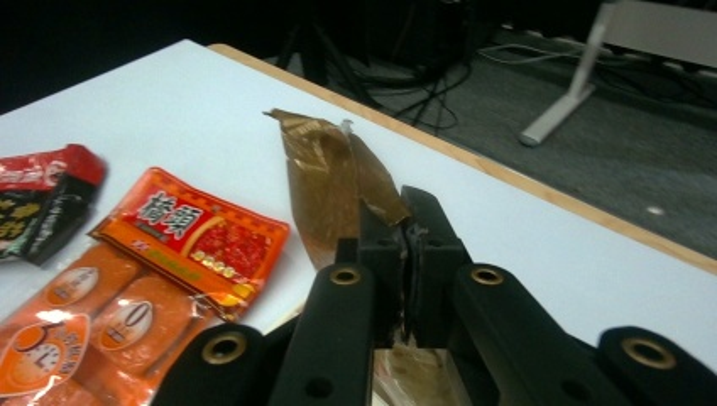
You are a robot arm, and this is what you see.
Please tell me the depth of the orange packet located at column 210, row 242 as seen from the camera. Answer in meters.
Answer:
0.312 meters
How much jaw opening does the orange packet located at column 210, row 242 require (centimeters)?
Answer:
8.1 centimeters
